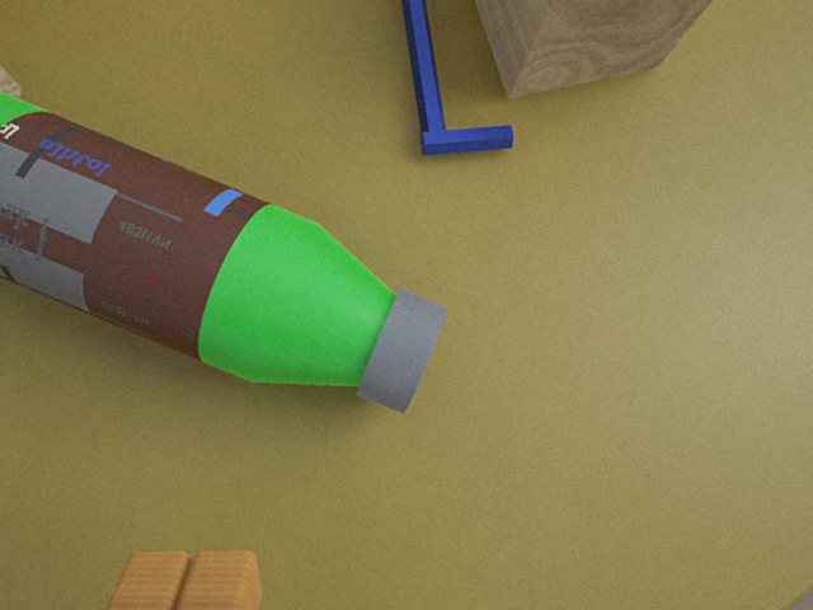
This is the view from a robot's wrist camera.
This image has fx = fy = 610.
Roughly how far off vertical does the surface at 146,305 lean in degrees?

45

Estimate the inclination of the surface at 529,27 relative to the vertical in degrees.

0

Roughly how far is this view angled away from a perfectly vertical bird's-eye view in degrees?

13

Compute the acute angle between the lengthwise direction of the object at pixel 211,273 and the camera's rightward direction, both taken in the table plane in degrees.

22

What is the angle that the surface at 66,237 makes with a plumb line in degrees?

68

